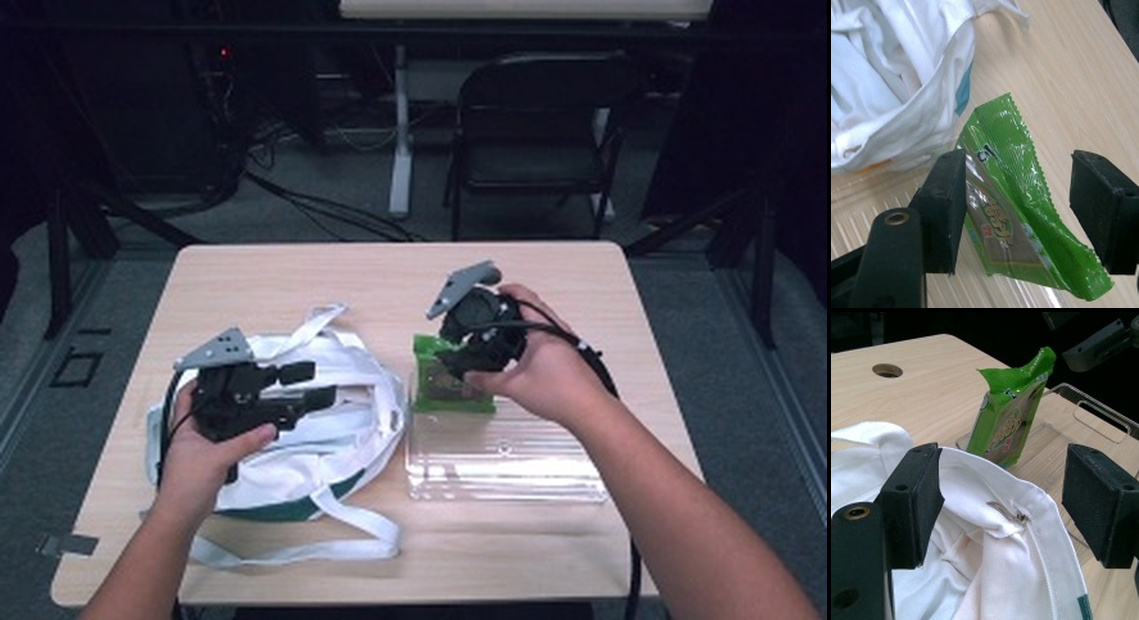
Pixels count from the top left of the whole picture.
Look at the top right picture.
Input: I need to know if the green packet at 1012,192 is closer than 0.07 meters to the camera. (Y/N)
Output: N
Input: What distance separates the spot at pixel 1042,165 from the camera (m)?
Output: 0.318 meters
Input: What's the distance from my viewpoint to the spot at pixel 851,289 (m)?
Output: 0.064 meters
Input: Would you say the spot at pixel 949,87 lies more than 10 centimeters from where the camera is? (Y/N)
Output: Y
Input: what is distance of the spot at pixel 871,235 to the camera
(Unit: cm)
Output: 6.3 centimeters
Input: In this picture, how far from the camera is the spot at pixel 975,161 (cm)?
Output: 16.1 centimeters
